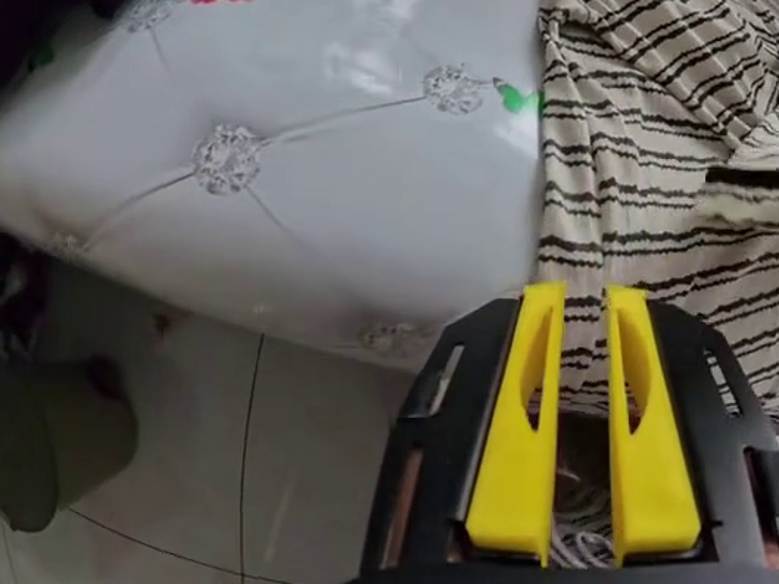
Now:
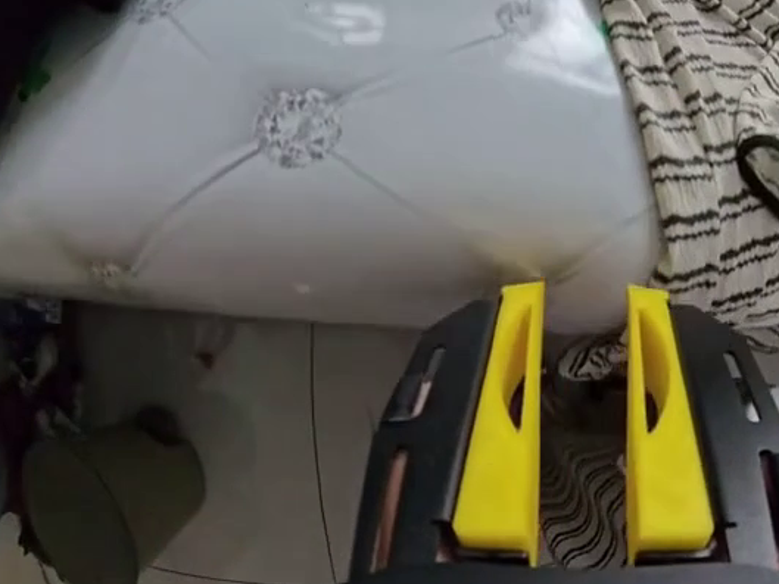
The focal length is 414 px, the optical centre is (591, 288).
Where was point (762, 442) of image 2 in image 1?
on the gripper
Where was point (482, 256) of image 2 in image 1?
[361, 301]
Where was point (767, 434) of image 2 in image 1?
on the gripper
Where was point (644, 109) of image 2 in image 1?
[552, 188]
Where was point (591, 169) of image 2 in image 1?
[476, 240]
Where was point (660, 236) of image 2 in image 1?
hidden
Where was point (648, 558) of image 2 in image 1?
on the gripper
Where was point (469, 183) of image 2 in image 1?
[357, 236]
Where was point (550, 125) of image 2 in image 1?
[446, 193]
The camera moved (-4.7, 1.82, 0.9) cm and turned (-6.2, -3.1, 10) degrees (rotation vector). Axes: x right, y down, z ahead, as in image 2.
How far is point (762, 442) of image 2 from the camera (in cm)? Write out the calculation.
Same point in image 1: it moves with the camera, so can't triangulate
Depth ≈ 7.5 cm
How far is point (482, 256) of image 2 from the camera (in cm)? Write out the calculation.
Same point in image 1: (361, 301)
Lens distortion: too large to triangulate
Depth ≈ 16.3 cm
